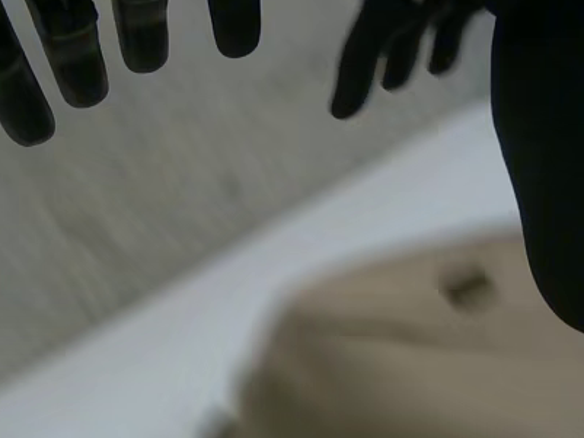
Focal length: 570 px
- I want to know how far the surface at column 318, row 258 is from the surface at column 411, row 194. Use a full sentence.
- The distance separating the surface at column 318, row 258 and the surface at column 411, row 194 is roughly 15.3 cm.
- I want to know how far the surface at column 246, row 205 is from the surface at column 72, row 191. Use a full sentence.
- The distance separating the surface at column 246, row 205 and the surface at column 72, row 191 is roughly 21.0 cm.
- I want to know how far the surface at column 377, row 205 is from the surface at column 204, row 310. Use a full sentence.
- The distance separating the surface at column 377, row 205 and the surface at column 204, row 310 is roughly 24.0 cm.
